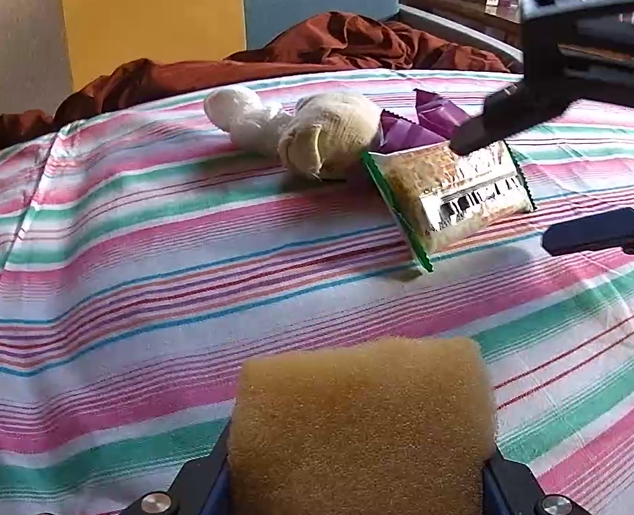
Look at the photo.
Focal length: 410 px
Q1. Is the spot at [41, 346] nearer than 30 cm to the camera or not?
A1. yes

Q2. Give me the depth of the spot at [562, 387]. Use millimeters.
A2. roughly 137 mm

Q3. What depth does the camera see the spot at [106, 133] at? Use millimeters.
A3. roughly 307 mm

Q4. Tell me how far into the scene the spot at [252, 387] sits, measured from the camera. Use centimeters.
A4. roughly 9.9 cm

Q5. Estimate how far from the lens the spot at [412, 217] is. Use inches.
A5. roughly 7.0 in

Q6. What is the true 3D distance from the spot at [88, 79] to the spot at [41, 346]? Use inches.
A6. roughly 30.8 in

